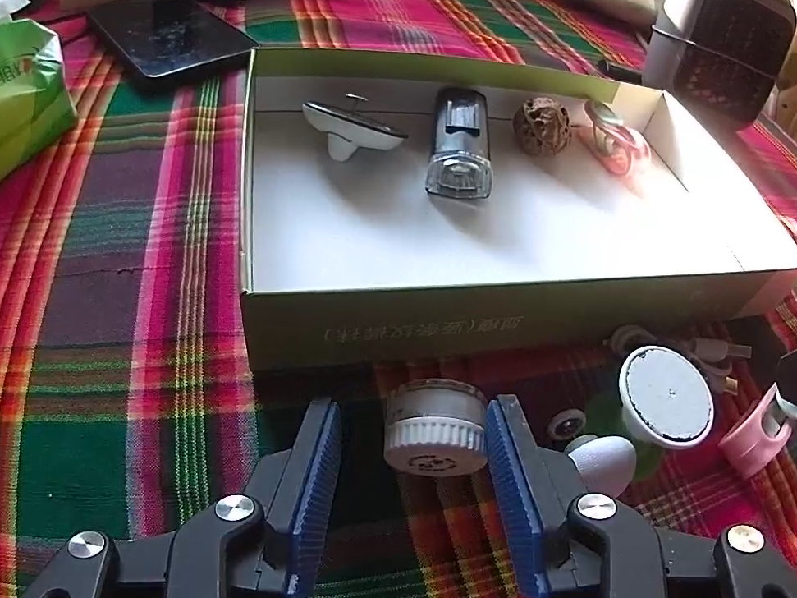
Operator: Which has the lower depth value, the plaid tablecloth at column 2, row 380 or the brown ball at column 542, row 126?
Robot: plaid tablecloth
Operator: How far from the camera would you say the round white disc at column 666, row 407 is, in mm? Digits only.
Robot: 126
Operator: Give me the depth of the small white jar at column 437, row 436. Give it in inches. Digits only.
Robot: 4.6
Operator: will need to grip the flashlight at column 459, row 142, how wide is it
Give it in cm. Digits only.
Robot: 2.4
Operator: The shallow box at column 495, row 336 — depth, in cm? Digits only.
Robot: 15.3
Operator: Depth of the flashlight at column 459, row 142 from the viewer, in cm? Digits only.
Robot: 20.4
